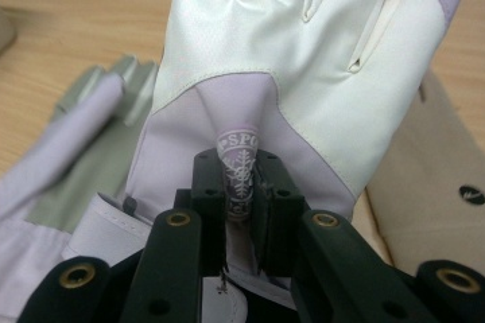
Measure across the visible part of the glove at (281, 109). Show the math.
True span ≈ 9.5 cm
Opposite edges: (164, 51), (379, 158)
Span in pixels = √((379 − 164)² + (158 − 51)²) = 240 px
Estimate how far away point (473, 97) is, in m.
0.24
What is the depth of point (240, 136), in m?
0.10
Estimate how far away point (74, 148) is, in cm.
21.7
